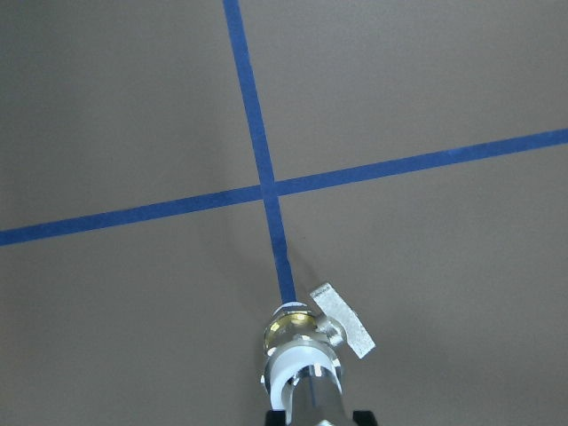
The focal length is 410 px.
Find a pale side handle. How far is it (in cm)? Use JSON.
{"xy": [343, 321], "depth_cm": 22.6}
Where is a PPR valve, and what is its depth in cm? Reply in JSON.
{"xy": [302, 335], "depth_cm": 20.7}
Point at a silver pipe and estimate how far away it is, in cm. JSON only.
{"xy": [312, 403], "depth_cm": 15.2}
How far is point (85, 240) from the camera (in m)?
0.273
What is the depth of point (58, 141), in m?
0.267
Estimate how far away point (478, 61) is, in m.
0.266
